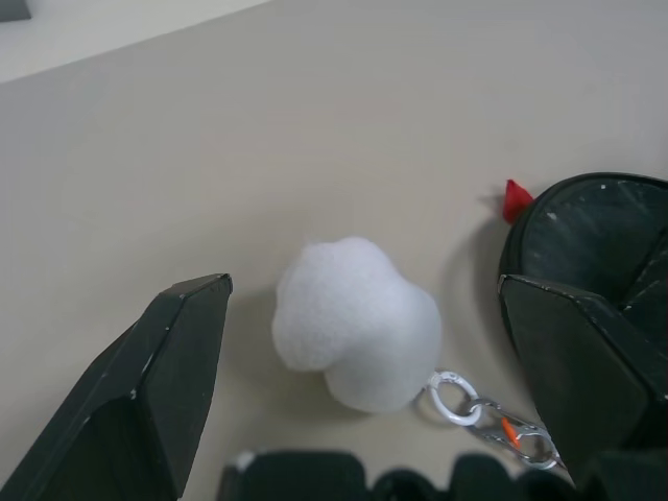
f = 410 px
distance from the spot at pixel x=167, y=477 to the white fluffy charm at x=355, y=321:
6.8 centimetres
the white fluffy charm at x=355, y=321 depth (from camera):
12.3 centimetres
estimated 3D distance, the spot at pixel x=100, y=380 to the spot at pixel x=419, y=341:
9.5 centimetres
the spot at pixel x=316, y=348 observed depth:
12.5 centimetres
